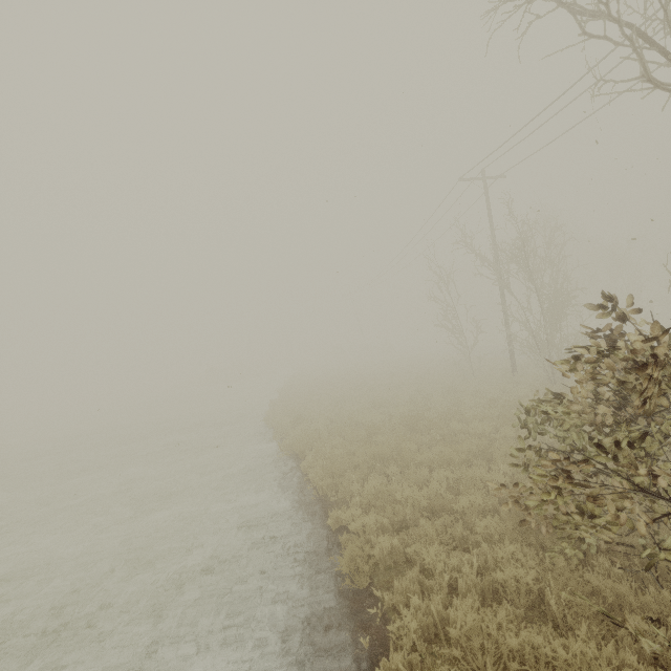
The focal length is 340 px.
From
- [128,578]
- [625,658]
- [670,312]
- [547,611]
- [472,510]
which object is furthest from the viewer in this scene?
[670,312]

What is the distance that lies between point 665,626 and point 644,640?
1.42 metres

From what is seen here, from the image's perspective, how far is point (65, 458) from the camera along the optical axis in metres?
17.9

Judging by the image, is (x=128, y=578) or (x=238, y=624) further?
(x=128, y=578)

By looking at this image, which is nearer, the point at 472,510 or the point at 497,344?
the point at 472,510

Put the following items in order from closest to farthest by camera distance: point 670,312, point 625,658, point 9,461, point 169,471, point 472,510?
point 625,658 → point 472,510 → point 169,471 → point 9,461 → point 670,312

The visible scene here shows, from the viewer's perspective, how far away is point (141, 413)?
3158cm

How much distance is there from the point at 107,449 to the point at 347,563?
1865cm

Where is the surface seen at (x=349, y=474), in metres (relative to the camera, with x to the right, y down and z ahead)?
(0.38, 3.76, 9.08)

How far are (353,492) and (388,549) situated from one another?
8.94 ft

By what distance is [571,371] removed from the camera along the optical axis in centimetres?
421

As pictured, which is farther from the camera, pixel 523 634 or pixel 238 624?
pixel 238 624

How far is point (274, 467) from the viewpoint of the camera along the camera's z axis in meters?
11.6

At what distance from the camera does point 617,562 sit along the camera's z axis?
15.1 ft

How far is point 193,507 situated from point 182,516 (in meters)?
0.42

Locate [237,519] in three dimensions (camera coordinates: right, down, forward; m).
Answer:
(-2.50, 4.70, 8.56)

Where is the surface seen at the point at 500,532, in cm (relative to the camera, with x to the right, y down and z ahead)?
(280, 333, 568)

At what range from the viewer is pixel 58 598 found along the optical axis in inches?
268

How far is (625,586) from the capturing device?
4.15 m
